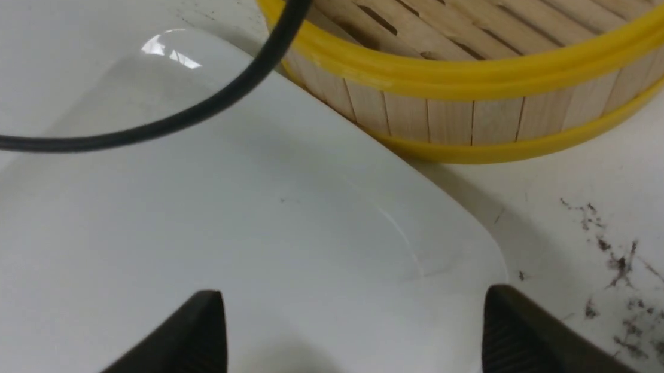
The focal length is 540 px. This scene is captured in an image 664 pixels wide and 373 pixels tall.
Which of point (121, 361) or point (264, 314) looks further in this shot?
point (264, 314)

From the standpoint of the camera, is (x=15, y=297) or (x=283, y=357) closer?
(x=283, y=357)

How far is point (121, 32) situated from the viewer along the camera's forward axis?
1.155ft

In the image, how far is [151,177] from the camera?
0.292 meters

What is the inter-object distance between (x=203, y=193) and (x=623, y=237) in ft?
0.650

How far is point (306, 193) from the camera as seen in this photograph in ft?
0.882

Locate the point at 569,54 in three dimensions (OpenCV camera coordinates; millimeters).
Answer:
(89, -50, 204)

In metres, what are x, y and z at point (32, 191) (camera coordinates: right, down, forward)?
(-0.167, 0.003, 0.303)

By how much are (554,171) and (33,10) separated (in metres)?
0.356

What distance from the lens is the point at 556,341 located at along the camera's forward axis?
90mm

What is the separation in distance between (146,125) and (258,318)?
0.130 m

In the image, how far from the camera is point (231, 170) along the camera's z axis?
28.5 cm

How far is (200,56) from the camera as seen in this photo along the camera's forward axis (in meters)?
0.309

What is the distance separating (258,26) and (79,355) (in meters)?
0.207

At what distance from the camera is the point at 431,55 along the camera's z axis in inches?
10.33

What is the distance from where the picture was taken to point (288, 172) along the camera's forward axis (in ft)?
0.908

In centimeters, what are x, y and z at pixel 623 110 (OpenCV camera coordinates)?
(13.1, -3.4, 24.7)

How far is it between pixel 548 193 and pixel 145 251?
19.6 cm

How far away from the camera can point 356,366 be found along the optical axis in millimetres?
227

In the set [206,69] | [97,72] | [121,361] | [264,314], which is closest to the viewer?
[121,361]

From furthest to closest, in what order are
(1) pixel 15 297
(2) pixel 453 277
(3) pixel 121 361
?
1. (1) pixel 15 297
2. (2) pixel 453 277
3. (3) pixel 121 361

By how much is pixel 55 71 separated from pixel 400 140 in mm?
232
